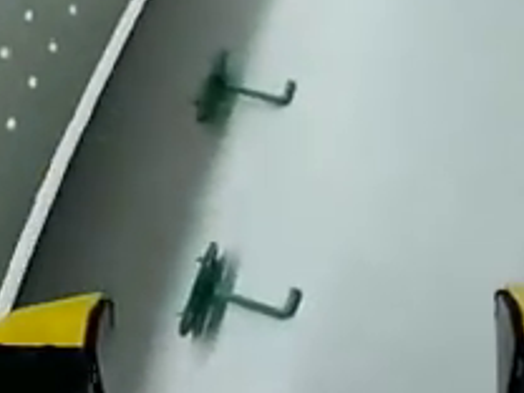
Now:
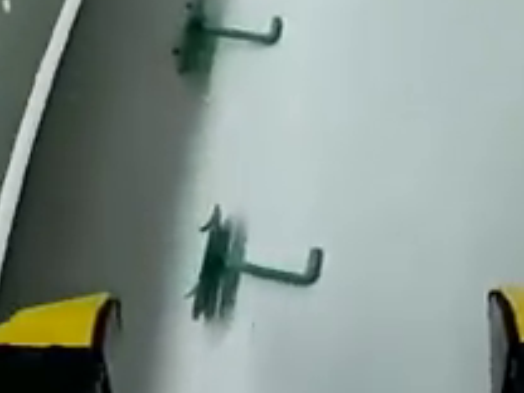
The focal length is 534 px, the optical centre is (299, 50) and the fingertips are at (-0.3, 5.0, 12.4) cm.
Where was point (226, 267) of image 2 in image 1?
[215, 296]
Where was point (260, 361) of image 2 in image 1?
[238, 381]
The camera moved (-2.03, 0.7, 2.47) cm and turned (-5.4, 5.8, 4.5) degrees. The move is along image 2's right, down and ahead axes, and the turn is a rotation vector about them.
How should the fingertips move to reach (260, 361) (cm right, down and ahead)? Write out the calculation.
Same point in image 1: (238, 381)
Lens distortion: large, but it mostly cancels out here
Corrected for the turn = (238, 381) rotated by (5.4, -5.8, -4.5) degrees = (211, 325)
Parallax in x = 211 - 260 = -49 px
Pixels from centre = 211 - 299 = -88 px
Depth = (focal length * move right - pixels from centre * move ahead) / parallax = (534 * (-2.03) - (-88) * 2.47) / (-49) = (-1084.02 - (-217.36)) / (-49) = -866.66 / (-49) = 17.7 cm
Right of the camera ≈ -1.5 cm
Down from the camera ≈ 11.8 cm
From the fingertips = (right, down, depth) - fingertips = (-1.5, 11.8, 17.7) - (-0.3, 5.0, 12.4) = (-1.2, 6.8, 5.3) cm
If I closed now, would that point be between the fingertips? no
